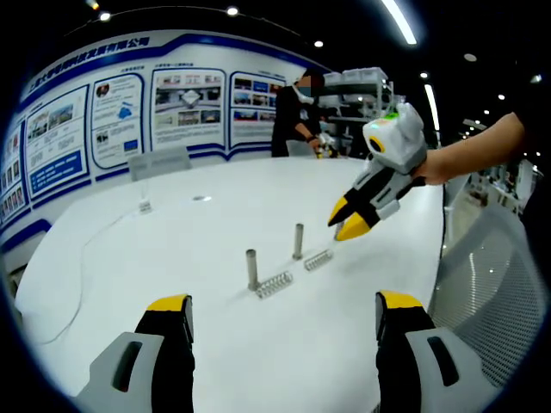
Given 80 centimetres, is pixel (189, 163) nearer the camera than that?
No.
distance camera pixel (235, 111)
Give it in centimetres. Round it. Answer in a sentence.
From the viewpoint of this photo, pixel (235, 111) is 209 centimetres away.
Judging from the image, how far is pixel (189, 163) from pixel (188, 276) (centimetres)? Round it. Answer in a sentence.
The distance from pixel (189, 163) to pixel (188, 276) is 107 centimetres.
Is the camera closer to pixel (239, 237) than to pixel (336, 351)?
No.
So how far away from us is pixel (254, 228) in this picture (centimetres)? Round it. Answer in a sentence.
The distance between the camera and pixel (254, 228) comes out to 37 centimetres.
